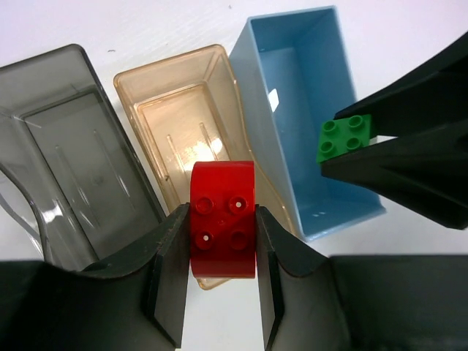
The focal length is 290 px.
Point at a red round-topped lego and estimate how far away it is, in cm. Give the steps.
Position in the image: (223, 227)
Edges: (221, 162), (223, 277)
Apparent size = √((223 − 221)² + (277 − 162)²) = 115 px
True size ≈ 5.7 cm
Distance from the camera = focal length × true size / apparent size = 290 × 5.7 / 115 = 14.4 cm
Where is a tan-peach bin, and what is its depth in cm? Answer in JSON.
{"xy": [179, 134], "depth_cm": 25.8}
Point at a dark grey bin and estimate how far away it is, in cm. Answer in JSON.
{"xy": [66, 161], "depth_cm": 23.4}
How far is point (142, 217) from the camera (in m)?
0.250
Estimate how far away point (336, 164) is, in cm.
16.4
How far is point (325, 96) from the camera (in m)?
0.256
